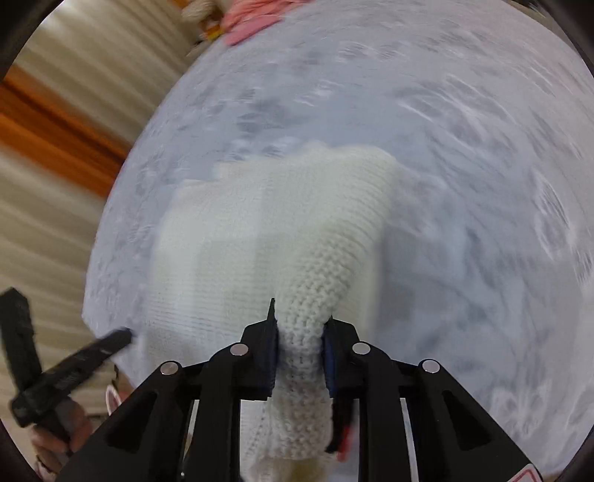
> Check which of the point at (190, 153) and the point at (342, 357) is farther from the camera. Answer in JSON.
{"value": "point at (190, 153)"}
> Check which of the point at (419, 148) and the point at (331, 89) is farther from the camera. Answer in JSON.
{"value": "point at (331, 89)"}
> Check which of the point at (445, 330) and the point at (235, 257) is farther from the camera. Answer in JSON.
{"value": "point at (235, 257)"}
> For this image, determine the depth of the point at (412, 69). Measure in cm. Answer in JSON.
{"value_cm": 21.2}
> Q: distance between the point at (342, 357) and the point at (331, 89) in cm? Answer in JSON.
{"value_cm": 31.4}
> What's the as-the-crow-flies distance from the point at (445, 330) to the point at (235, 257) in cm? Answer in JSON.
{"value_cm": 17.5}
